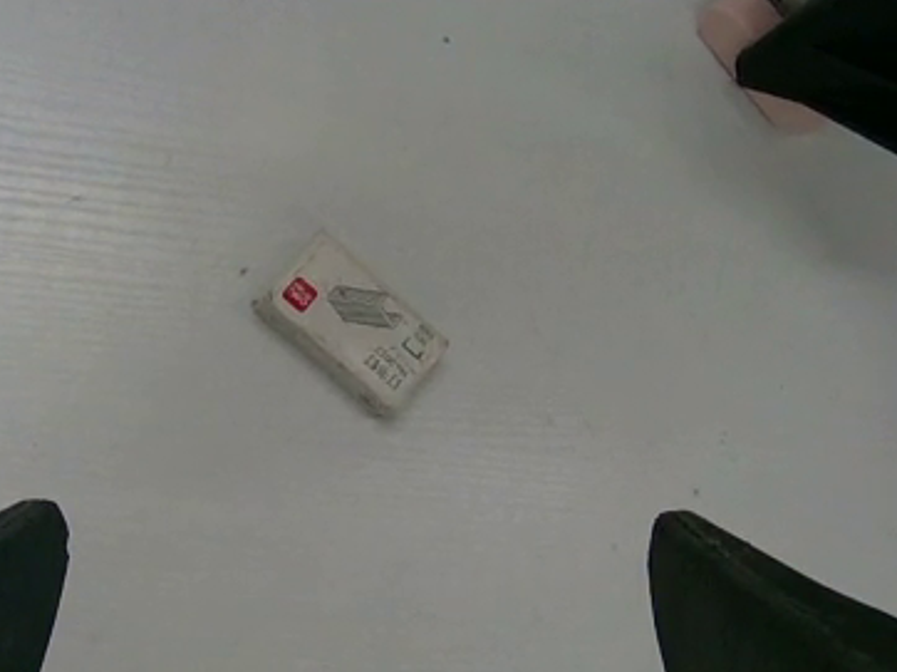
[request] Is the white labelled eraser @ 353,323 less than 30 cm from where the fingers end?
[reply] yes
